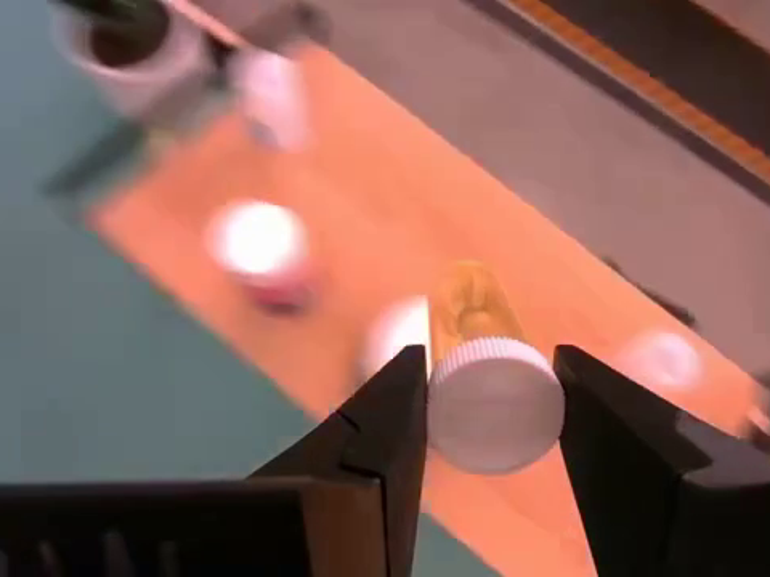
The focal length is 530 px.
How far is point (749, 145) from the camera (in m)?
1.71
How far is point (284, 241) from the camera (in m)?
0.25
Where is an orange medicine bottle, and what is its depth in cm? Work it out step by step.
Location: (494, 385)
Endpoints: (433, 367), (551, 367)
Span in the image = 551 - 433 = 118 px
True span ~ 2.0 cm
Distance = focal length * true span / span in the image = 530 * 2.0 / 118 = 9.0 cm
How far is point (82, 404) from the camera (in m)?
0.41
